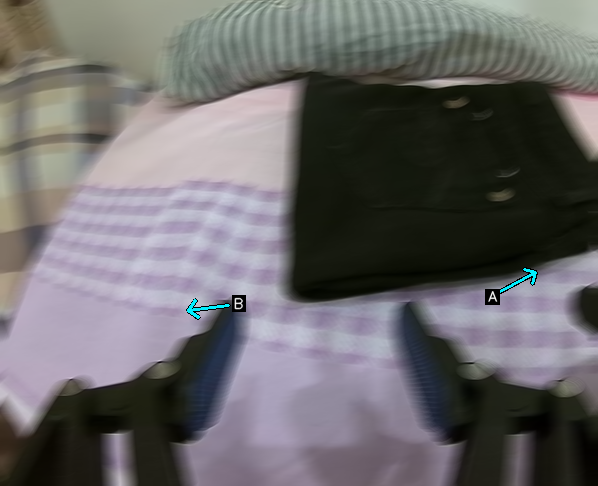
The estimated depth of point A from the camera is 199 mm.
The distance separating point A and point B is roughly 262 mm.
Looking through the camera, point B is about 225 mm away.
